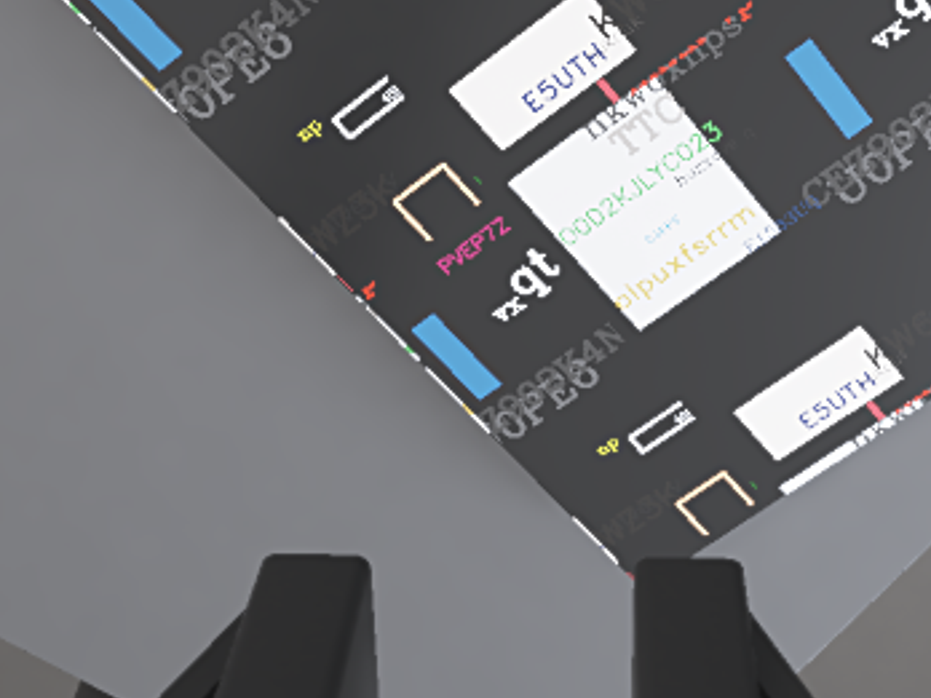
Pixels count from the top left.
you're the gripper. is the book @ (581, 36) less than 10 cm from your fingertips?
No
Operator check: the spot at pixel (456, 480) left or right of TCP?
Left
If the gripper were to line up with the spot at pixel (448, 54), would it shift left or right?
Left
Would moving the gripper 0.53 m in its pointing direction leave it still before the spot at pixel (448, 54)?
No
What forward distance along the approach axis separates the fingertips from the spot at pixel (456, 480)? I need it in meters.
0.259 m
